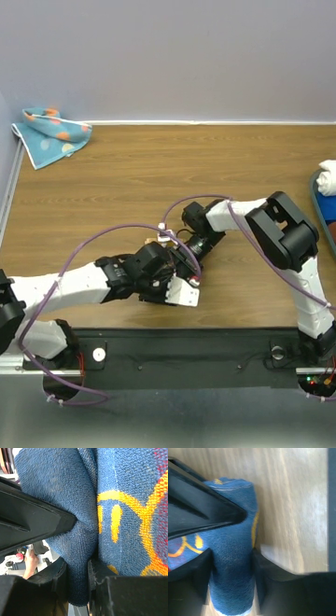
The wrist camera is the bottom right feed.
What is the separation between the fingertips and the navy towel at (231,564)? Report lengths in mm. Around 27 mm.
